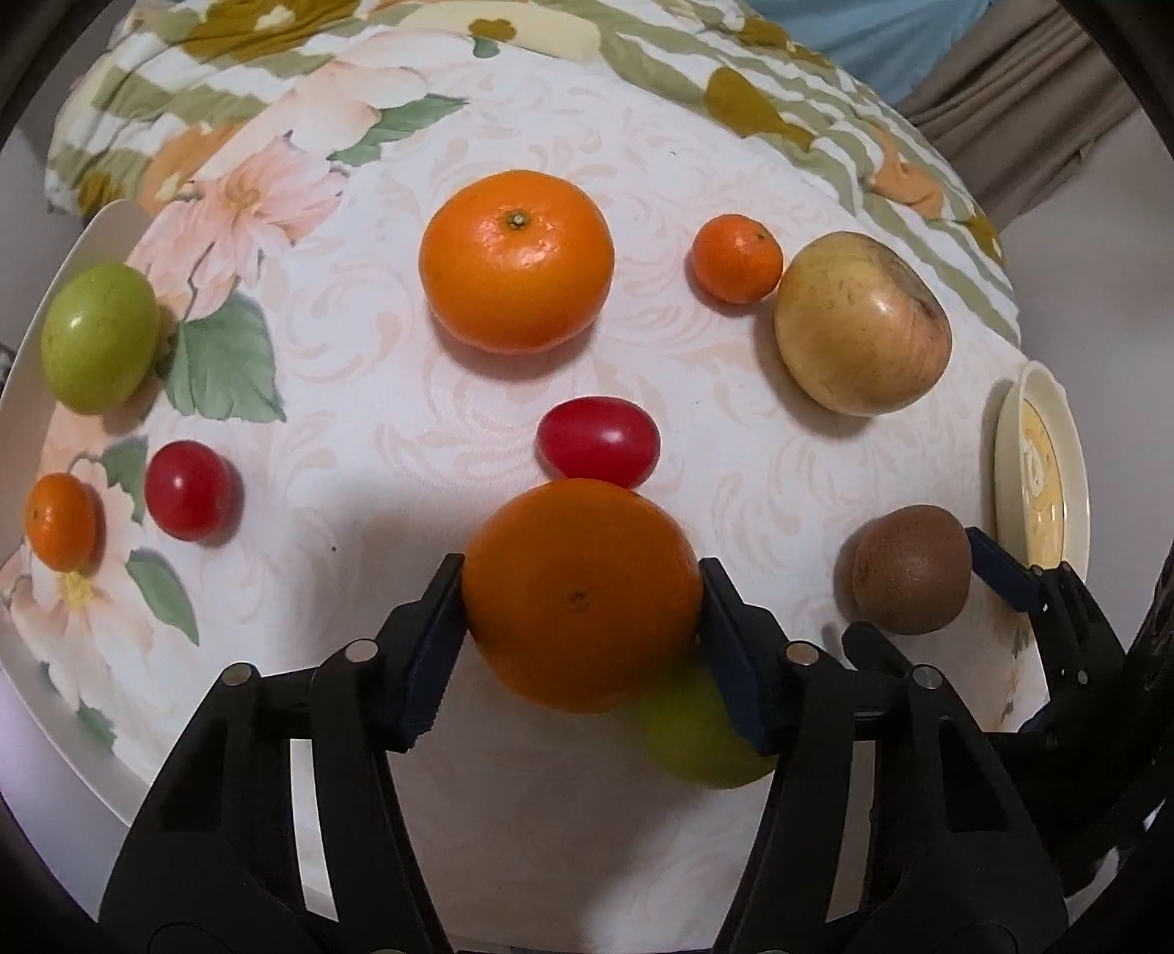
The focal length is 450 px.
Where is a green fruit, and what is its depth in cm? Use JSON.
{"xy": [687, 733], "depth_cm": 9.6}
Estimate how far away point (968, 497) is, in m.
0.186
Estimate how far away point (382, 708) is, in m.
0.062
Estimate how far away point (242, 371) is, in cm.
12.3
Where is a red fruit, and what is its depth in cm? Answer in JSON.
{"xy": [601, 439], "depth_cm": 12.0}
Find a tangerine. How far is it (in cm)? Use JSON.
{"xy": [580, 581], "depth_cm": 8.8}
